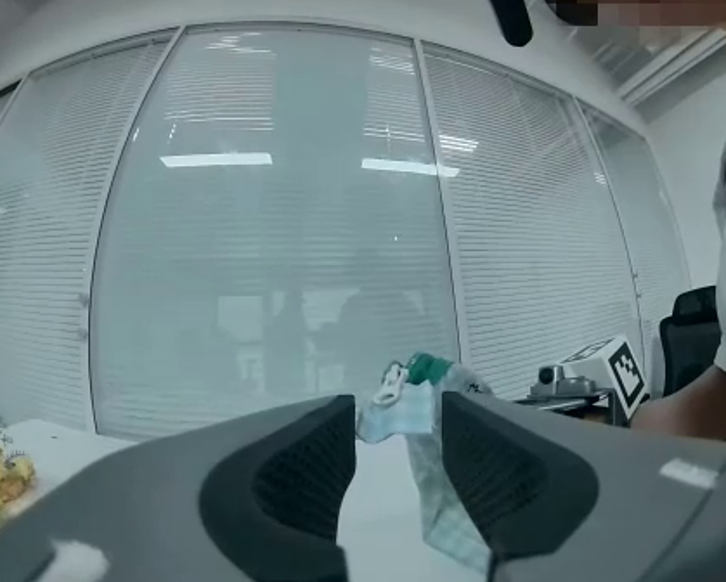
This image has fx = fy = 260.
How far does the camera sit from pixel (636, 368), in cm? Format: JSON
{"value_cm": 17.7}
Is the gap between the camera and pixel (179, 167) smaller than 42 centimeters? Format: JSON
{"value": false}
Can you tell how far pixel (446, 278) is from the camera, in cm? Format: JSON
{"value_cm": 75.6}
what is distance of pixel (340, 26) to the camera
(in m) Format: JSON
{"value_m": 0.837}
